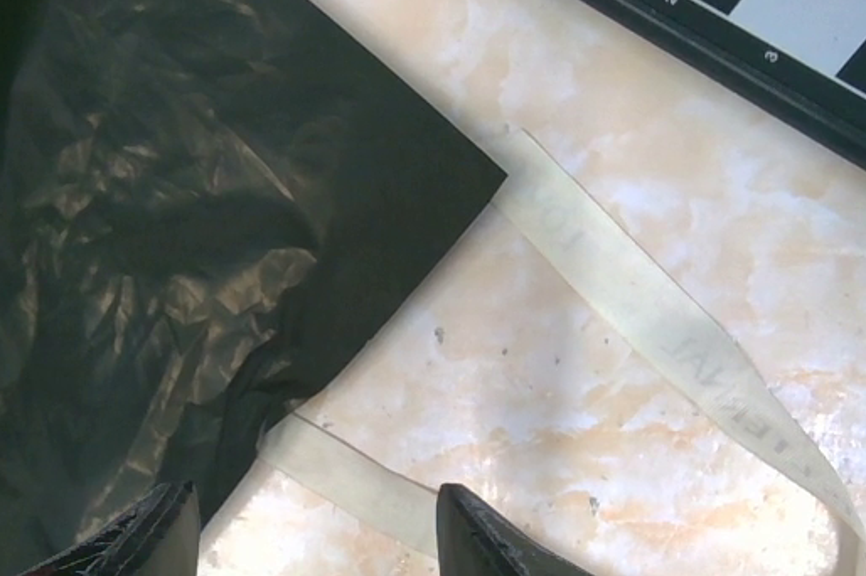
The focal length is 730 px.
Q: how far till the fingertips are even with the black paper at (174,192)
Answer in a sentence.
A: Along the tool axis, the black paper sits beyond the tool tip by 0.191m.
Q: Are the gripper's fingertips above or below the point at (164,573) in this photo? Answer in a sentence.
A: The gripper's fingertips appear above the point at (164,573) in the photo.
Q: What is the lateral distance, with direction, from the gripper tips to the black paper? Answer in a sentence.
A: The side-to-side move that centers the gripper on the black paper is 0.063m to the left.
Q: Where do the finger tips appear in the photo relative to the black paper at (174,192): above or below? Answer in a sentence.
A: In the photo, the finger tips are below the black paper at (174,192).
